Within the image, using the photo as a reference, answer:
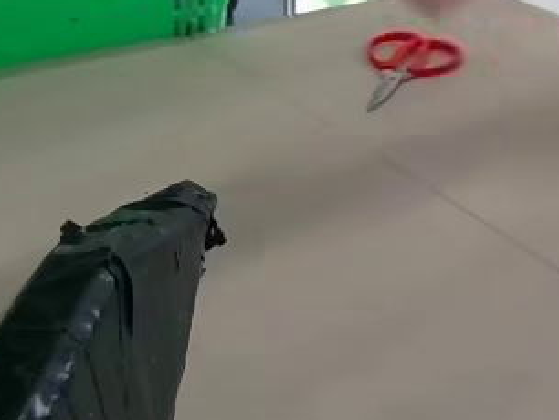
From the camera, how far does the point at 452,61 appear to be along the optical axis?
0.577 m

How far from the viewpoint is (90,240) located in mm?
79

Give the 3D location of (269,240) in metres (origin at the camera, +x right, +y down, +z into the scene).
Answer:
(-0.004, 0.016, 0.384)

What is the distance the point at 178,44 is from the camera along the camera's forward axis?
0.635 m

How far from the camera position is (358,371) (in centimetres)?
30.0

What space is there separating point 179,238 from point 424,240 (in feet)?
0.995

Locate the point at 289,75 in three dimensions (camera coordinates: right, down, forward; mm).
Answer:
(10, -108, 575)

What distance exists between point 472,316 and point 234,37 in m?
0.406

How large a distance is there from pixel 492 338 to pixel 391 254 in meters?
0.076

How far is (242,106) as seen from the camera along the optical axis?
20.71 inches

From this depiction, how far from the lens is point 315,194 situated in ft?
1.382

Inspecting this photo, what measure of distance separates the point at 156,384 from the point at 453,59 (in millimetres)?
552

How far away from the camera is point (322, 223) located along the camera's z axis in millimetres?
396

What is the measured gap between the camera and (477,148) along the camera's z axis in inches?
18.10

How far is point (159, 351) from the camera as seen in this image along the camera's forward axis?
8.4 cm

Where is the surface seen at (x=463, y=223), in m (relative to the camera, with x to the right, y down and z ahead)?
(0.102, 0.008, 0.389)

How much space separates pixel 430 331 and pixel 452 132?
0.661 feet
